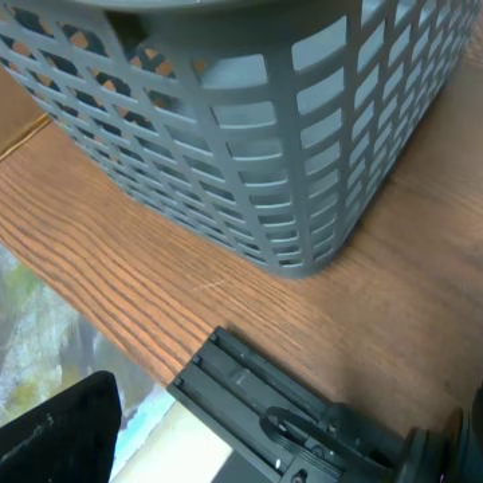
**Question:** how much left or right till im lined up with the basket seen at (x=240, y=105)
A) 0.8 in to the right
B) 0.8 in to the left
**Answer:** B

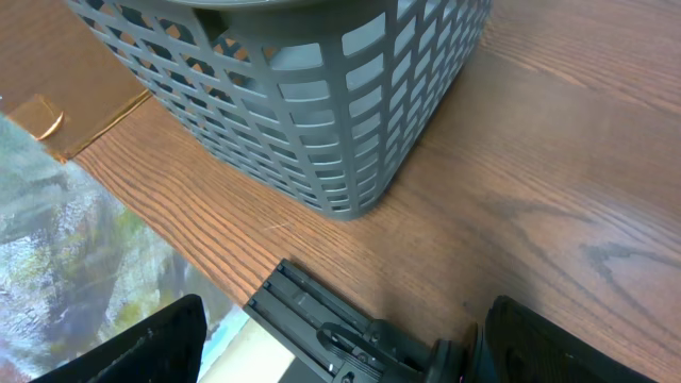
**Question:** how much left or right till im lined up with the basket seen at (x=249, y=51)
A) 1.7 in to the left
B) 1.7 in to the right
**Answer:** A

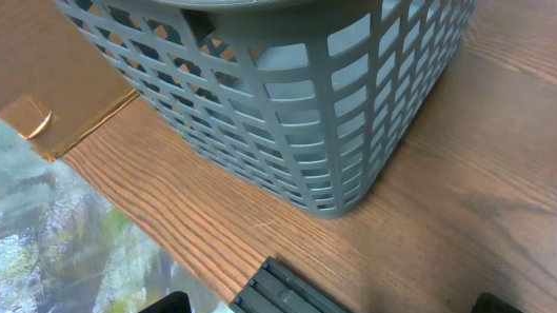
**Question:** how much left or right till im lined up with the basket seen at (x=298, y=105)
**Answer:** 0.6 in to the left.

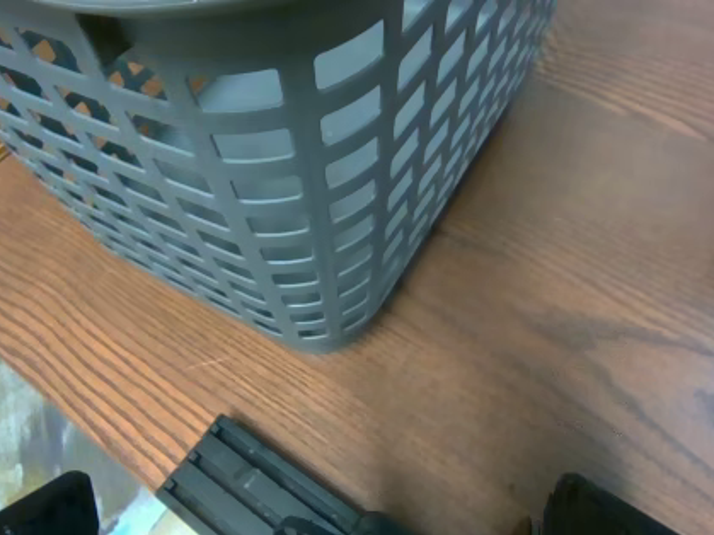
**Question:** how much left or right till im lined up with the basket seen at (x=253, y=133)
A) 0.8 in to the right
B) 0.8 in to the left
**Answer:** B

